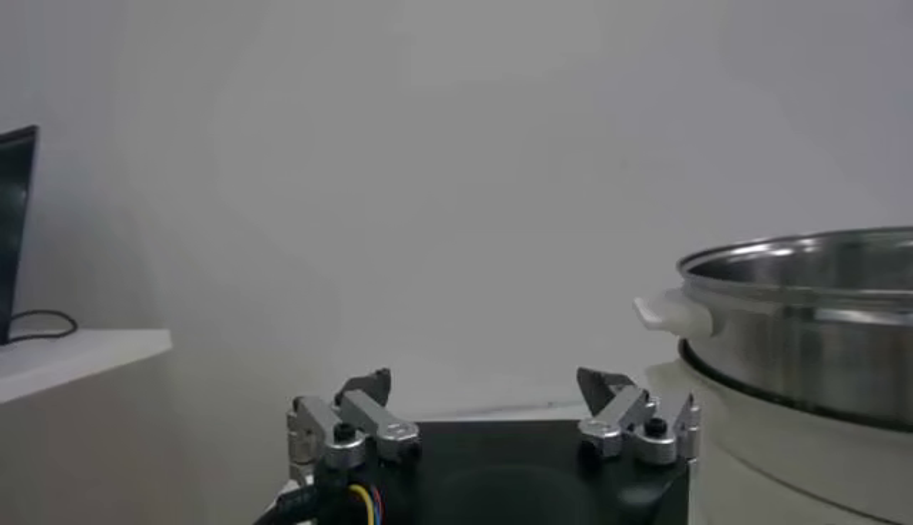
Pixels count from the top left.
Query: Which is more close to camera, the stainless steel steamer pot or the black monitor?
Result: The stainless steel steamer pot, I think.
